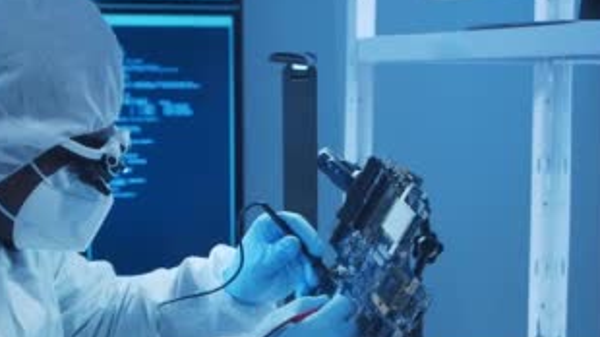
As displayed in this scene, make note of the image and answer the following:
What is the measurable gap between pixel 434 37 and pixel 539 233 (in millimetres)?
493

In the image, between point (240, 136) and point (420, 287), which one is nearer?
point (420, 287)

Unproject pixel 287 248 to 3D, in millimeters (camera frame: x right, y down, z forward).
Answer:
(-18, 114, 1971)

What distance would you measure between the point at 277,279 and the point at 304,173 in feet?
0.54

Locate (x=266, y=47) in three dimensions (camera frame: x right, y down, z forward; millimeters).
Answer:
(-86, -306, 3514)

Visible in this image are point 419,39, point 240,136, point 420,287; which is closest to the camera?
point 420,287

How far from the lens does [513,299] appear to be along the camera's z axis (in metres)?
3.75

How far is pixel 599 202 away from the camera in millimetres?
3823

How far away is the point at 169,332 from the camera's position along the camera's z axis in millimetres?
2105

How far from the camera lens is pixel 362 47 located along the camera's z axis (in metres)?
2.11

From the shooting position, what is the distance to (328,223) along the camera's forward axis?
3438mm

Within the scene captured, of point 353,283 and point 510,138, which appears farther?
point 510,138

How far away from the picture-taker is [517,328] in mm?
3745

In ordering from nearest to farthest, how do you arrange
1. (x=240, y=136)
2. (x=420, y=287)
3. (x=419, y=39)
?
(x=420, y=287), (x=419, y=39), (x=240, y=136)

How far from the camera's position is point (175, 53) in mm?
3278

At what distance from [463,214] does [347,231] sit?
2.01 m

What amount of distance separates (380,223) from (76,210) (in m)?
0.38

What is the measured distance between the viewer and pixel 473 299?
372 cm

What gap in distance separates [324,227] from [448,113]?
506 mm

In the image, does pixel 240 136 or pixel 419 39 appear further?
pixel 240 136

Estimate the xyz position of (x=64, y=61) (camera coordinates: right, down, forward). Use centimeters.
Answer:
(-28, -13, 163)

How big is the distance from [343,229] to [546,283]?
563 millimetres

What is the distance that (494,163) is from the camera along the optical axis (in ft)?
12.2
